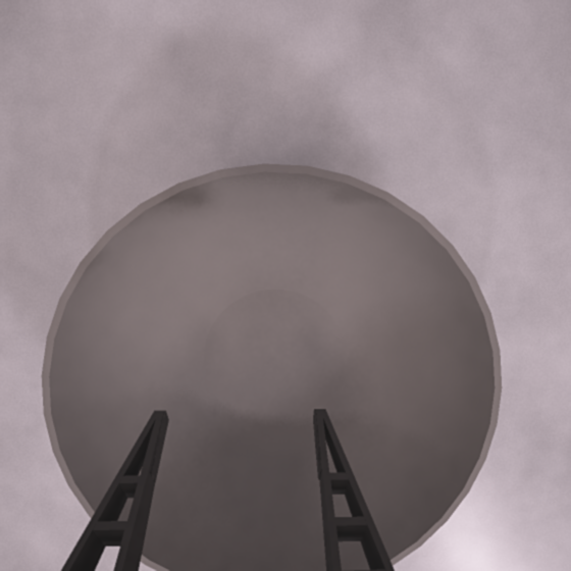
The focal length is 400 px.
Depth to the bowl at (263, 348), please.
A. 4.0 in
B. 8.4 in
B
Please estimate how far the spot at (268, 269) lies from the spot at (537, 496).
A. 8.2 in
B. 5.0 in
A
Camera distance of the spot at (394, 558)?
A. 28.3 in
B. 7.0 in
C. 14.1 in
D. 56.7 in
B
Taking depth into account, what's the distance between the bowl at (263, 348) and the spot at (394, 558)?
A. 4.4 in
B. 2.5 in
A
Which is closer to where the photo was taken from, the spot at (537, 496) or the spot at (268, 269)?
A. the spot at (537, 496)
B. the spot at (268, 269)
B
